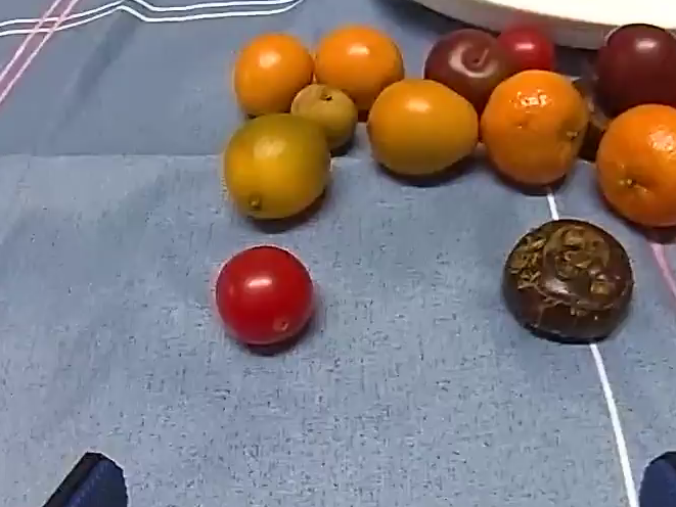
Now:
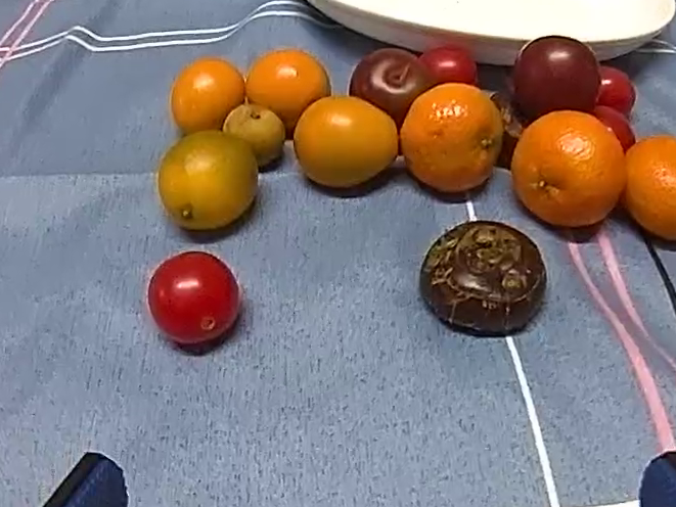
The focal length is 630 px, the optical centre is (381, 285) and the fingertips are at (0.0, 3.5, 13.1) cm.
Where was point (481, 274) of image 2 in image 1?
[569, 279]
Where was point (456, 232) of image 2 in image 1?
[542, 232]
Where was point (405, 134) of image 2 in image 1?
[486, 122]
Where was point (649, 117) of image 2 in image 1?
out of view
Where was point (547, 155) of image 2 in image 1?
[637, 153]
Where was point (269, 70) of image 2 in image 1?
[339, 47]
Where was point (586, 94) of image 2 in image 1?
[673, 86]
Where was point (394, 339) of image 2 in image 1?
[476, 344]
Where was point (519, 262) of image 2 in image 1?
[608, 267]
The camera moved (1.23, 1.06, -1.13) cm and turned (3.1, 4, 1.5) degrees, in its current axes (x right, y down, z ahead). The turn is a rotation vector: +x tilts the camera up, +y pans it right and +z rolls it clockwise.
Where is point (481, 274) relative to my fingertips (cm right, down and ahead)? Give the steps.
In image 1: (569, 279)
Lens distortion: too large to triangulate
Depth by eye ≈ 20.1 cm
Right of the camera = (x − centre x) × depth ÷ focal length = (481 − 381) × 20.1 ÷ 630 = 3.2 cm
Down from the camera = (y − centre y) × depth ÷ focal length = (274 − 285) × 20.1 ÷ 630 = -0.4 cm
Offset = (right, down, depth) − fingertips = (3.2, -0.4, 20.1) − (0.0, 3.5, 13.1) = (3.2, -3.9, 7.0) cm
If I closed now, would that point be between the fingertips? no
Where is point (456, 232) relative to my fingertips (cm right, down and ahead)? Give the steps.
In image 1: (542, 232)
Lens distortion: too large to triangulate
Depth by eye ≈ 21.3 cm
Right of the camera = (x − centre x) × depth ÷ focal length = (456 − 381) × 21.3 ÷ 630 = 2.5 cm
Down from the camera = (y − centre y) × depth ÷ focal length = (232 − 285) × 21.3 ÷ 630 = -1.8 cm
Offset = (right, down, depth) − fingertips = (2.5, -1.8, 21.3) − (0.0, 3.5, 13.1) = (2.5, -5.3, 8.2) cm
If I closed now, would that point be between the fingertips? no
